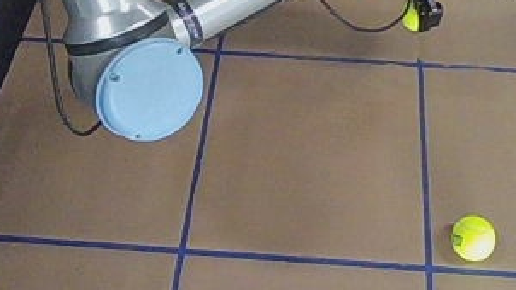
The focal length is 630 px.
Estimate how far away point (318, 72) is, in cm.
122.8
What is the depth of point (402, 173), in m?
1.106
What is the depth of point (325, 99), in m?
1.193
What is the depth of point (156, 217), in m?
1.059
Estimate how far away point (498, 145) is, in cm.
113.7
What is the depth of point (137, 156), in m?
1.122
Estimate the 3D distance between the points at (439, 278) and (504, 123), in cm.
32.7
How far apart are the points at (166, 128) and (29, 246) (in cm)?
50.1
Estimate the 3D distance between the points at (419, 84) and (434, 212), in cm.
26.3
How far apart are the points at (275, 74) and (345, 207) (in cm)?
30.1
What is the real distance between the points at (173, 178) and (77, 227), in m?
0.173
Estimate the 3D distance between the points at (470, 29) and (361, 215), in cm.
47.3
